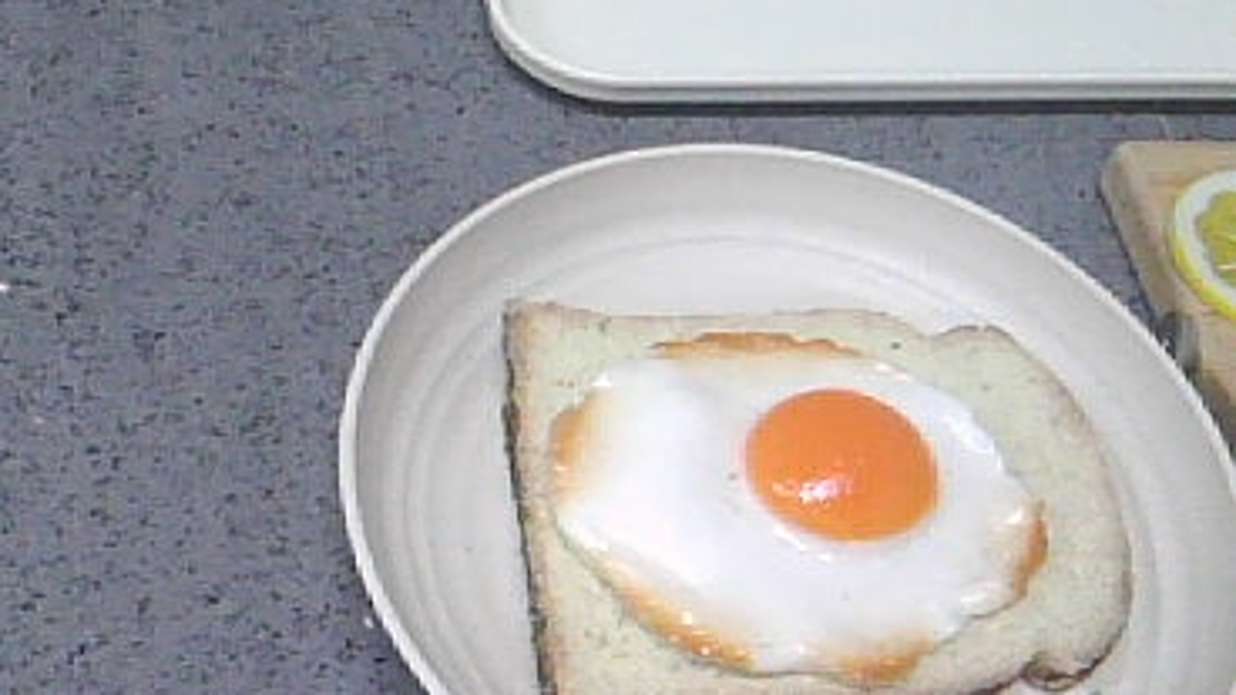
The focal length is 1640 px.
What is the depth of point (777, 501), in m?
0.34
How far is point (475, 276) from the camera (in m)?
0.38
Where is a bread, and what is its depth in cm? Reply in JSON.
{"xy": [619, 686], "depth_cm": 32.3}
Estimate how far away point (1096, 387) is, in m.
0.39
